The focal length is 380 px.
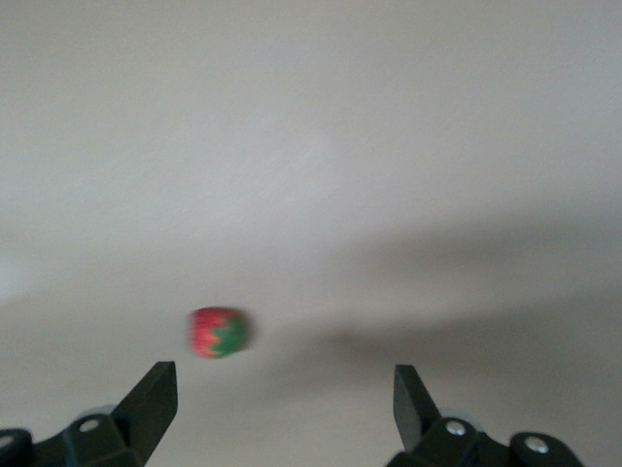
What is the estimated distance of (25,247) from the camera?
285 mm

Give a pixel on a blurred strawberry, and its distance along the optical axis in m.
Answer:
(217,332), 0.258 m

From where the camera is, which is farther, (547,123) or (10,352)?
(10,352)

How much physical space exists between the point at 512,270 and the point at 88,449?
219 millimetres

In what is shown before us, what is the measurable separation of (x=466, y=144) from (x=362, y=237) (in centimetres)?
8.3

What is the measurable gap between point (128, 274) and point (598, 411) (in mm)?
314

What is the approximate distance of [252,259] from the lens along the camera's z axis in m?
0.252

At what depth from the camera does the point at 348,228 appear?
238mm

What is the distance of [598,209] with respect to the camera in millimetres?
211

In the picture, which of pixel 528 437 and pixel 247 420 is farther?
pixel 247 420

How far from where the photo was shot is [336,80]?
23.1 centimetres

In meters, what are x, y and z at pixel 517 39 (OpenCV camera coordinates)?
(0.116, -0.111, 0.211)

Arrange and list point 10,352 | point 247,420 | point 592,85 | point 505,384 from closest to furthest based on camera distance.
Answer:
point 592,85 < point 505,384 < point 247,420 < point 10,352

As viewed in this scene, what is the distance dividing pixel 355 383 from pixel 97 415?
16.9cm

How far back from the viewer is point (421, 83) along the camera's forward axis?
22.3cm

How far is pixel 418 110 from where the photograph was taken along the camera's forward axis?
0.735ft

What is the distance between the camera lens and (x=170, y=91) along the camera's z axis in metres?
0.252

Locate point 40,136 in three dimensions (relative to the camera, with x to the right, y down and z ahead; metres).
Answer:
(-0.201, -0.072, 0.274)
